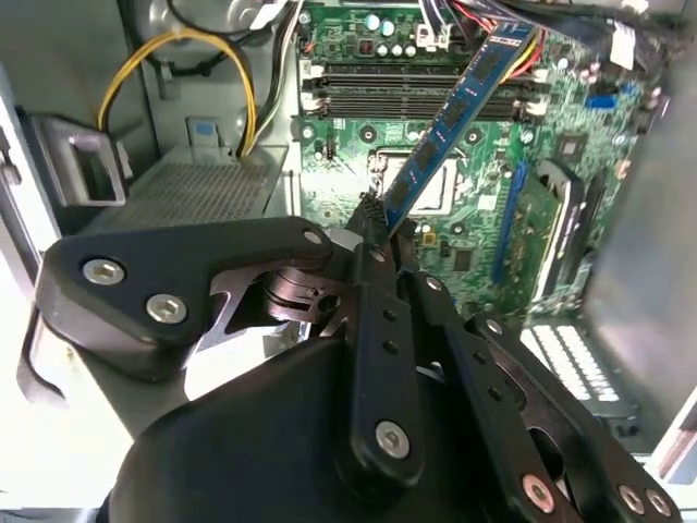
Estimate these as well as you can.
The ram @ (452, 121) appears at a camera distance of 15.3 cm.
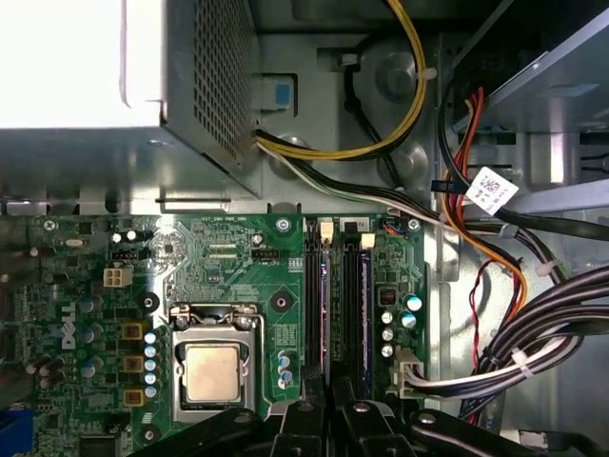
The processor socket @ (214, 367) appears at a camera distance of 20.5 cm.
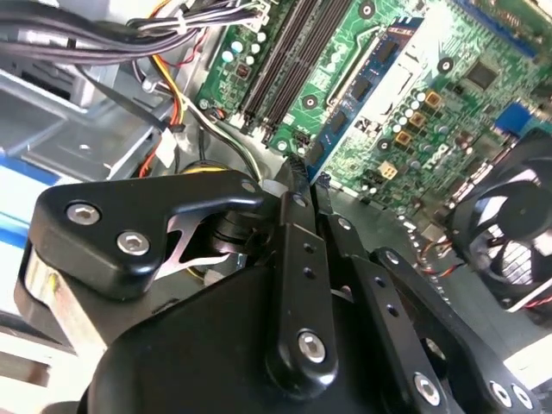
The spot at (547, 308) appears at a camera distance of 19.1 cm.
